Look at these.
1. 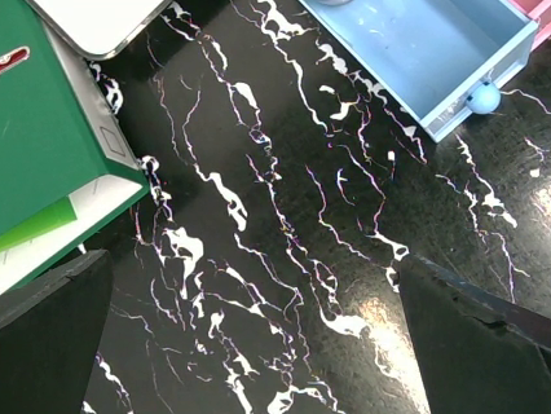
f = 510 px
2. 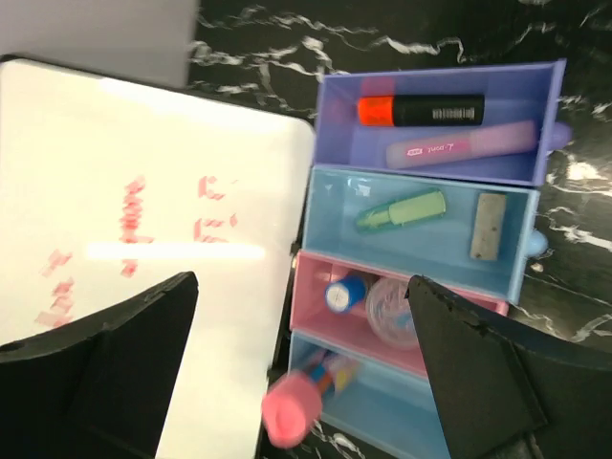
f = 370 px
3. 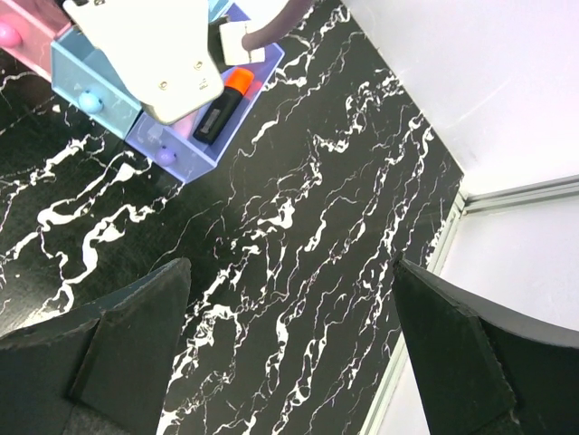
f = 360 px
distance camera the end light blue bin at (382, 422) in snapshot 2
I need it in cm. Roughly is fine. 33
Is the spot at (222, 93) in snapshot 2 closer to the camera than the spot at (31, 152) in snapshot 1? No.
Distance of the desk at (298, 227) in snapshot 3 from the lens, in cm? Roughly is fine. 45
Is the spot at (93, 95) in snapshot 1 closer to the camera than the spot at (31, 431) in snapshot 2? No.
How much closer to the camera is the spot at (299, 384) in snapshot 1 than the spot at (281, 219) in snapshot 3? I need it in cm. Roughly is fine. 7
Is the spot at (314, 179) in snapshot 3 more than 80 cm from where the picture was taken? No.
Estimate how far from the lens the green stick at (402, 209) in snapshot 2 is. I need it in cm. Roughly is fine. 34
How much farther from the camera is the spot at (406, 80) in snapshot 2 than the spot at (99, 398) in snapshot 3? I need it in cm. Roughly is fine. 20
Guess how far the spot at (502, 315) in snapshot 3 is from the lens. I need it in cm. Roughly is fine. 9
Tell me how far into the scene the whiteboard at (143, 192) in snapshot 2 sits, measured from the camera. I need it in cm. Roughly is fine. 36
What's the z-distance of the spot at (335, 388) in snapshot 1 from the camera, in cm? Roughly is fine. 36
